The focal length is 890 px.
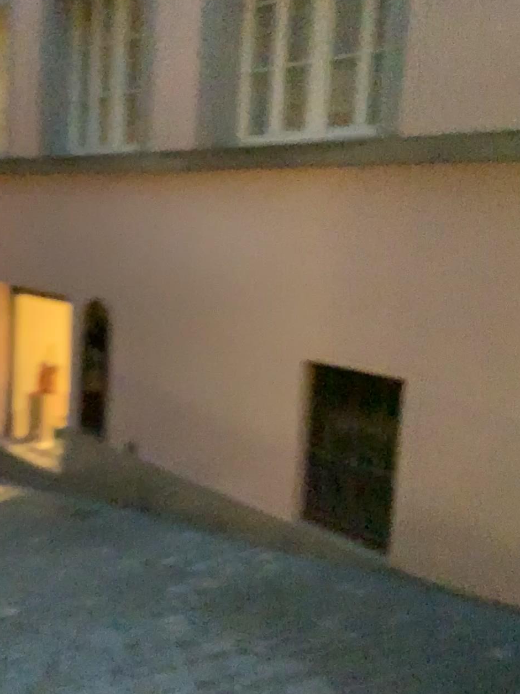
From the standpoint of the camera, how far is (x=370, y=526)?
4662 millimetres

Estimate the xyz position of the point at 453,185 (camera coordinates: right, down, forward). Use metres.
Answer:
(0.90, -0.75, 4.18)

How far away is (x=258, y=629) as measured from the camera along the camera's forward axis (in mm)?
3775

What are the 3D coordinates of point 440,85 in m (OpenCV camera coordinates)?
(0.85, -1.23, 4.22)

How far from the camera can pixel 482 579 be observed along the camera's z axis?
4084mm

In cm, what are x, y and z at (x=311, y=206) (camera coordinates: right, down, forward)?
(28, -77, 487)

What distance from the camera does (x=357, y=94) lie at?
16.1ft

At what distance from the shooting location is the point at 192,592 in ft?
14.1

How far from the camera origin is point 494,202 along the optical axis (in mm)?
4019

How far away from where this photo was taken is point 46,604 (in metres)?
4.14

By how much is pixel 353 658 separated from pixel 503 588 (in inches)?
36.3

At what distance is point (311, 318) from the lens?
4.91 meters

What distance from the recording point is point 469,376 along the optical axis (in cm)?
414

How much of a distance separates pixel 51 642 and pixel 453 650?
1.64 m
